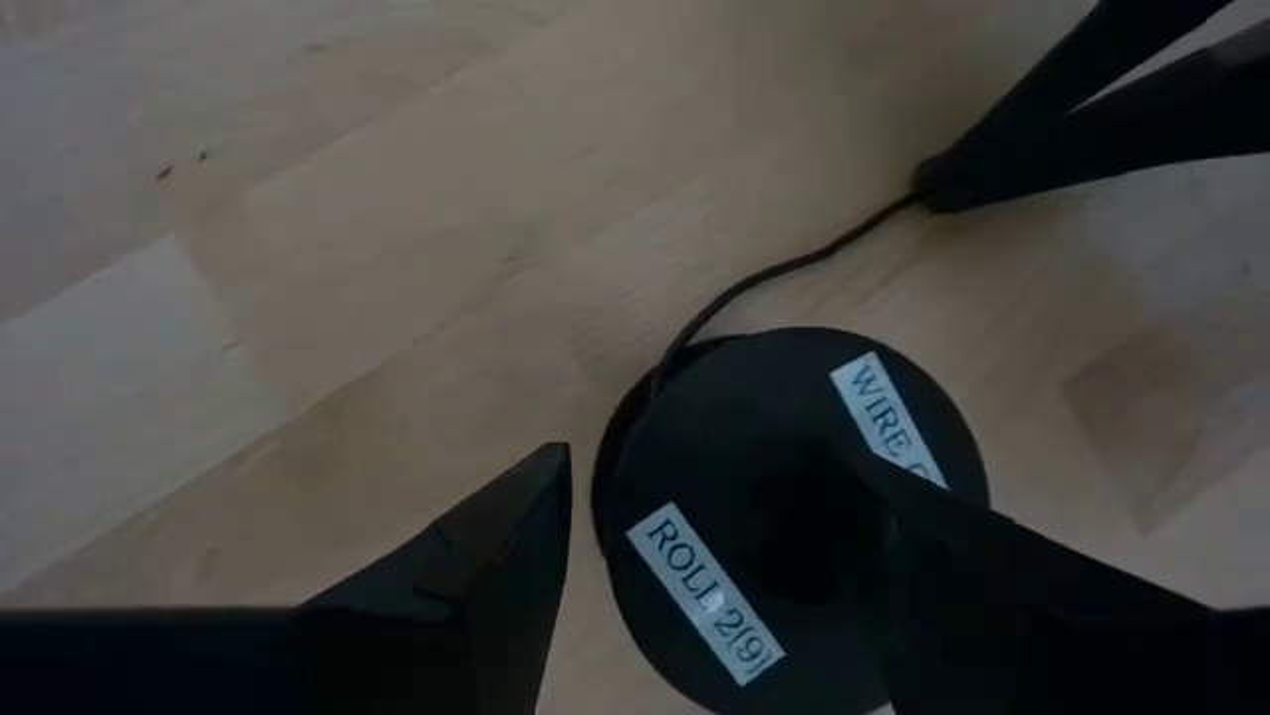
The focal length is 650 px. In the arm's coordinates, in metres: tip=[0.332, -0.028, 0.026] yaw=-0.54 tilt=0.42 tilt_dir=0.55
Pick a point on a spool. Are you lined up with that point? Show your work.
Spool: at (794, 525)
Where the gripper would land: (698, 475)
Error right in the picture ≈ 0.015 m
Error up in the picture ≈ -0.007 m
Picture right, in the arm's axes = (cos(yaw), sin(yaw)) = (cos(-0.54), sin(-0.54)) = (0.858, -0.514)
Picture up, in the arm's axes = (-sin(yaw), cos(yaw)) = (0.514, 0.858)
Move = error right × picture right + error up × picture up = 0.015 × (0.858, -0.514) + (-0.007) × (0.514, 0.858) = (0.009, -0.014) m
Goal = tip + move = (0.332, -0.028) + (0.009, -0.014) = (0.341, -0.042) m
Distance to move = √(0.009² + (-0.014)²) = 0.017 m
Lined up (within 0.02 m)? 0.017 < 0.02, so yes
